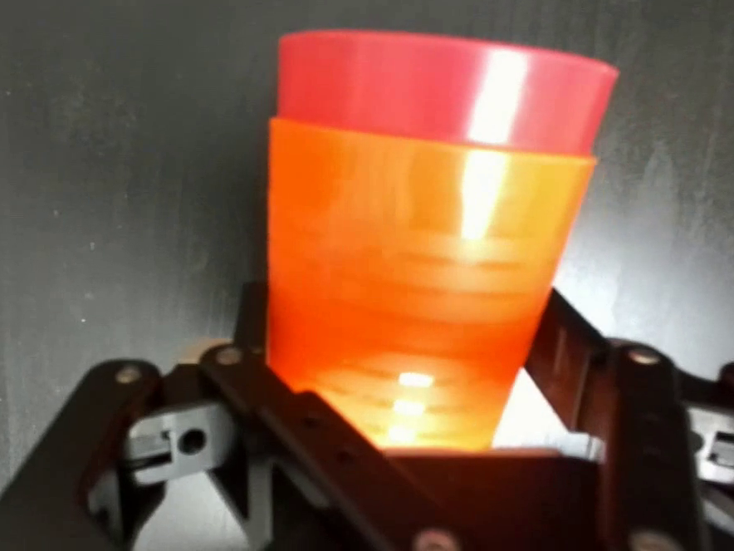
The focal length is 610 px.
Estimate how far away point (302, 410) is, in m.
0.096
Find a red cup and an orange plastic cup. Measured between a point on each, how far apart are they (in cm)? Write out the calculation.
Red cup: at (454, 91), depth ≈ 10.9 cm
Orange plastic cup: at (421, 225), depth ≈ 11.7 cm
Gap in the image plane ≈ 2.4 cm
Depth gap = 11.7 - 10.9 = 0.8 cm
Straight-line distance = √(gap in the image plane² + depth gap²) = √(2.4² + 0.8²) = 2.5 cm
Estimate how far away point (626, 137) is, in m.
0.184
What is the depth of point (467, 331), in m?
0.127
